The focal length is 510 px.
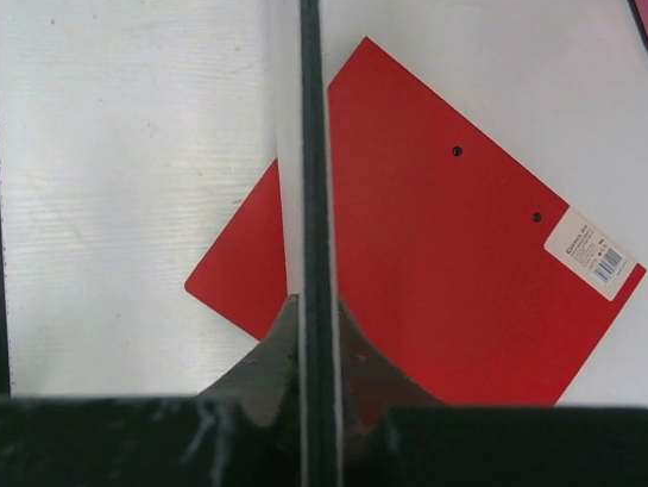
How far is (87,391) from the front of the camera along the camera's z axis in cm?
37.7

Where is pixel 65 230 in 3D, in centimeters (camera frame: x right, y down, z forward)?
(-18.9, -0.9, 37.3)

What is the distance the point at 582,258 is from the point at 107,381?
0.39m

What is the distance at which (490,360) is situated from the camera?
1.379ft

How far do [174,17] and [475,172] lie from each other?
0.852 feet

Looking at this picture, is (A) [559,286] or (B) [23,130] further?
(A) [559,286]

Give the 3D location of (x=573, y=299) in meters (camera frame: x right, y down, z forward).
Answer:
(0.210, 0.047, 0.431)

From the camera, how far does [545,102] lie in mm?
437

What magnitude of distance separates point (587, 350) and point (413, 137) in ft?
0.78

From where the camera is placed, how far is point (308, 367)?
9.1 centimetres

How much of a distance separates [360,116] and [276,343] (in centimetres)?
31.4

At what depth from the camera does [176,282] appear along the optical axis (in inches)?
15.21

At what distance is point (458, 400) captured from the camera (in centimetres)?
41.9

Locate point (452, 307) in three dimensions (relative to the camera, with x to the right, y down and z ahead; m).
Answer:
(0.103, 0.052, 0.411)

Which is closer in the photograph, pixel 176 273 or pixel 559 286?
pixel 176 273

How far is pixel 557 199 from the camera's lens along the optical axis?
0.42 m

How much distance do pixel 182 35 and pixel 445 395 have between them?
0.35m

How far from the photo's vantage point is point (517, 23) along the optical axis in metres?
0.43

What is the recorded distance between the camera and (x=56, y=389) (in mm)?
373

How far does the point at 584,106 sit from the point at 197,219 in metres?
0.34
